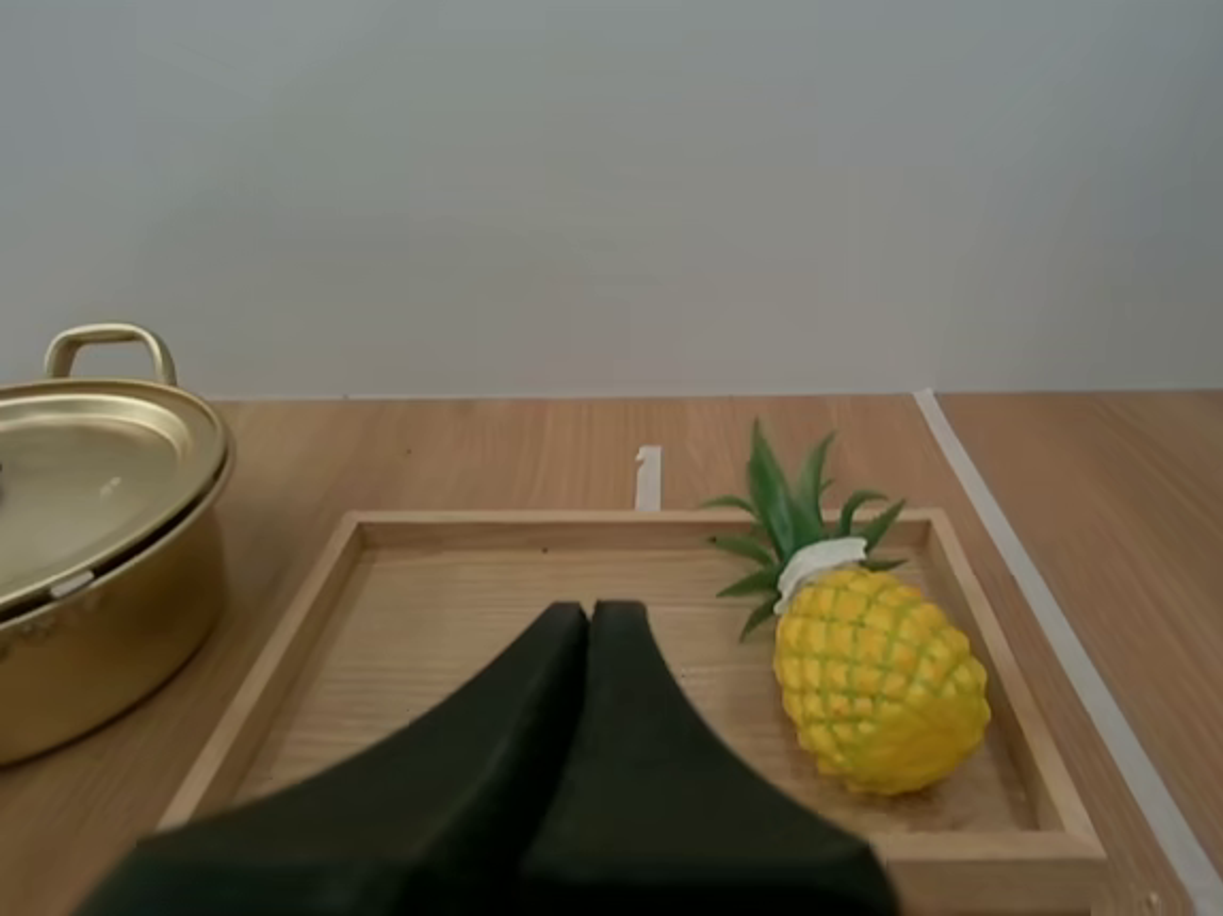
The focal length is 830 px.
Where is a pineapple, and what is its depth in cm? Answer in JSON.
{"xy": [883, 682], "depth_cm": 23.0}
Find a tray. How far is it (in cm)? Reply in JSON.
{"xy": [414, 597], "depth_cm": 33.6}
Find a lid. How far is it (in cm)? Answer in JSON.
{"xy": [107, 459], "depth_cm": 31.0}
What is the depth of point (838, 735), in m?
0.234
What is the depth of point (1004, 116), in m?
0.430
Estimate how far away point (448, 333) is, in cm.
48.5
